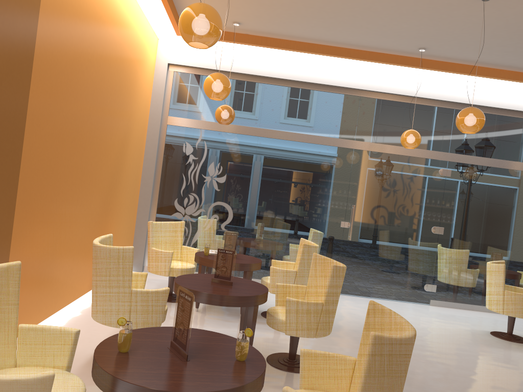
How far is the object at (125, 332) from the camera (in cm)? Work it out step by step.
Endpoints: (123, 317), (124, 352)
Actual size ≈ 17.8 cm
Apparent size = sqrt((124 - 123)^2 + (352 - 317)^2) = 35 px
Focal length ≈ 450 px
Depth = focal length * actual size / apparent size = 450 * 17.8 / 35 = 228.9 cm
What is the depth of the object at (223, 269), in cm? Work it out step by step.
Endpoints: (226, 249), (221, 284)
Actual size ≈ 32.1 cm
Apparent size = sqrt((226 - 221)^2 + (284 - 249)^2) = 35 px
Depth = focal length * actual size / apparent size = 450 * 32.1 / 35 = 412.7 cm
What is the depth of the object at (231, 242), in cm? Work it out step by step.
Endpoints: (237, 232), (235, 255)
Actual size ≈ 30.1 cm
Apparent size = sqrt((237 - 235)^2 + (255 - 232)^2) = 23 px
Depth = focal length * actual size / apparent size = 450 * 30.1 / 23 = 588.9 cm
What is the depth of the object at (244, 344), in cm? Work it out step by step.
Endpoints: (247, 327), (238, 360)
Actual size ≈ 17.7 cm
Apparent size = sqrt((247 - 238)^2 + (360 - 327)^2) = 34 px
Depth = focal length * actual size / apparent size = 450 * 17.7 / 34 = 234.3 cm
